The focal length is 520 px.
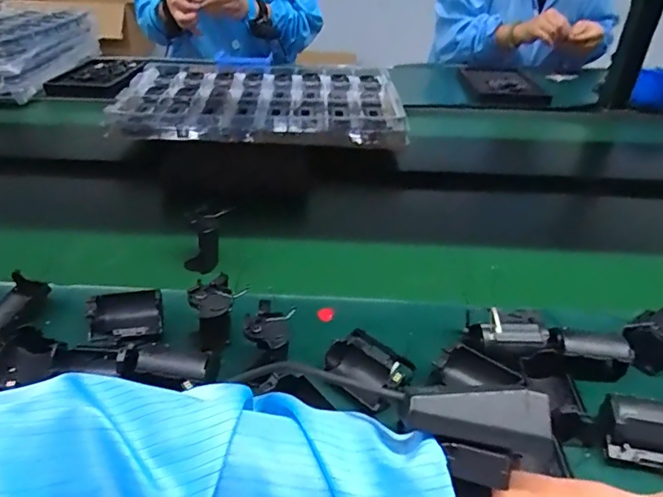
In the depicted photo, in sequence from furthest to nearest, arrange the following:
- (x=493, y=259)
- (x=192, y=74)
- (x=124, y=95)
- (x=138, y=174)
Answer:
(x=192, y=74), (x=124, y=95), (x=138, y=174), (x=493, y=259)

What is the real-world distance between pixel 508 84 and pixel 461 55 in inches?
9.43

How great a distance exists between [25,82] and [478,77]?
1.02 m

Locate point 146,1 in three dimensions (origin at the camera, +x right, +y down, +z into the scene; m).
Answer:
(-0.471, -0.630, 1.290)

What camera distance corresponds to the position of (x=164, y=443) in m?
0.25

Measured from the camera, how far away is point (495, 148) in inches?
41.14

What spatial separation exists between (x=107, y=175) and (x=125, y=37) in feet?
4.16

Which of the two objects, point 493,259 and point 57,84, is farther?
point 57,84

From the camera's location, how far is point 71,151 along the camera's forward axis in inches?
34.21

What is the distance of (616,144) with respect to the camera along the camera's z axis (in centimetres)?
106.9

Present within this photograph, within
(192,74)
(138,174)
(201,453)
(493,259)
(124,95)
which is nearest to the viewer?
(201,453)

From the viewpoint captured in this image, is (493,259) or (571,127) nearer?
(493,259)

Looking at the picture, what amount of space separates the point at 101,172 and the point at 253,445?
2.315ft

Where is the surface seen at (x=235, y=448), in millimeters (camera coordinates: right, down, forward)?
(-48, 101, 257)

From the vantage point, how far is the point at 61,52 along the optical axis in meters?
1.24

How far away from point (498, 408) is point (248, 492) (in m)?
0.13

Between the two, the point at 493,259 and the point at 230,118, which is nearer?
the point at 493,259

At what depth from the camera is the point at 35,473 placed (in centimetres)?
20.7

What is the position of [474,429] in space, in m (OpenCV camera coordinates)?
(0.069, 0.088, 0.259)

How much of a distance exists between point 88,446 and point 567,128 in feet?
3.56

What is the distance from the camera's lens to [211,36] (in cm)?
123.9

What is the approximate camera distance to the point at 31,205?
817 millimetres

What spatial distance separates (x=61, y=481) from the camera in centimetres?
21.6
